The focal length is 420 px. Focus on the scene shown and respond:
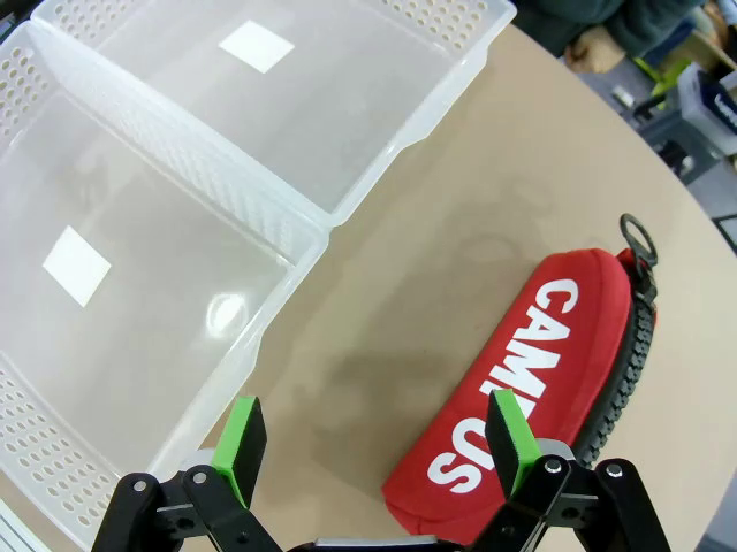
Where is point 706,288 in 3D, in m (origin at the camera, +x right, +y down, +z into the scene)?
(0.335, 0.005, 0.320)

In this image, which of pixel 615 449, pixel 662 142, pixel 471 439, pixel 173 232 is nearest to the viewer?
pixel 471 439

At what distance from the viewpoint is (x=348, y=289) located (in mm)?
264

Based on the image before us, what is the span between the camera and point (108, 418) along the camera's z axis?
0.737 feet

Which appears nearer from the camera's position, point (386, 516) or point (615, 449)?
point (386, 516)

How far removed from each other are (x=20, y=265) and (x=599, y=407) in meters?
0.373

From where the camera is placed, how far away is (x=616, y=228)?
12.05 inches

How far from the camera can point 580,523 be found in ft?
0.267

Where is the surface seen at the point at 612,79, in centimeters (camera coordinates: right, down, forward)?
(111.1, -93.1, 152.9)

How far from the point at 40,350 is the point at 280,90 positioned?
0.251m

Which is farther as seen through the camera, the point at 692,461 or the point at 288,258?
the point at 692,461

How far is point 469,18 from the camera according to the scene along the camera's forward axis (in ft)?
0.848

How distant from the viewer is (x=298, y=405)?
0.248 metres

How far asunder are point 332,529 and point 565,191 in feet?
0.989

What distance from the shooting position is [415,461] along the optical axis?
0.239 metres

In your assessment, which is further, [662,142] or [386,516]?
[662,142]

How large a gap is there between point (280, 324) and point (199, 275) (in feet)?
0.197

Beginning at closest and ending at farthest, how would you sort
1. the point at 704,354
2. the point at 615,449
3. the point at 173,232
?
the point at 173,232
the point at 615,449
the point at 704,354

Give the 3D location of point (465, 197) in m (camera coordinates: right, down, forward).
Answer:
(0.068, -0.060, 0.286)

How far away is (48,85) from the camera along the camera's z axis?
0.776 feet

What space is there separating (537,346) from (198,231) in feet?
0.734

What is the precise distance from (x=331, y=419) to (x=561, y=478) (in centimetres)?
18.5

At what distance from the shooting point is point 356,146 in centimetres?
27.6
